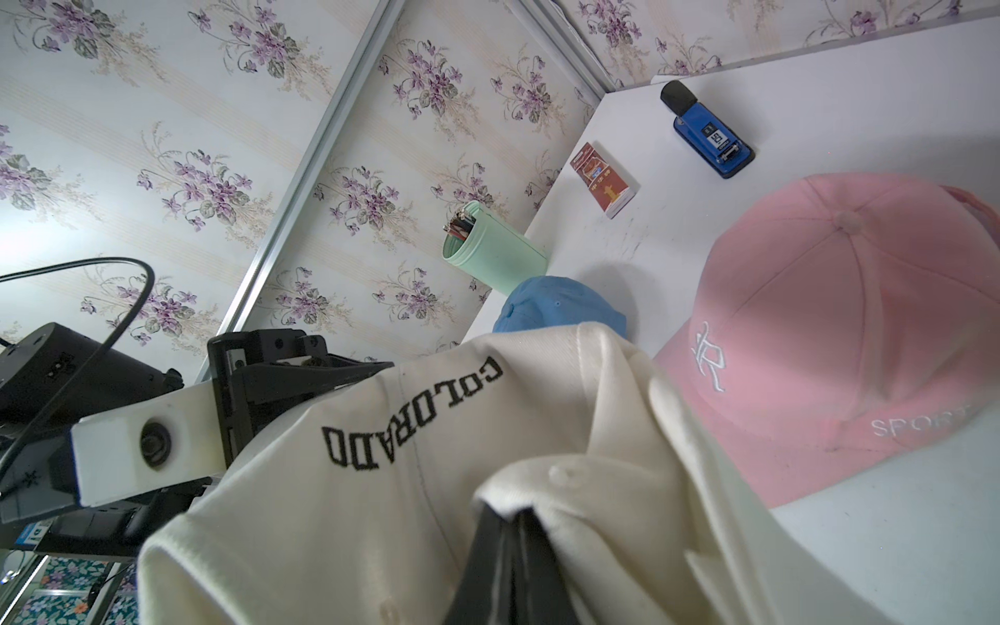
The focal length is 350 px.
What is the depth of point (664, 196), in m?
0.477
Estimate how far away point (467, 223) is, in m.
0.544
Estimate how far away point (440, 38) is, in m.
0.610
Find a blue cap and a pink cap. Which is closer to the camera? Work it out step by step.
Blue cap: at (550, 300), depth ≈ 40.8 cm
Pink cap: at (831, 359), depth ≈ 21.1 cm
Compare the depths: 21.1 < 40.8
Answer: pink cap
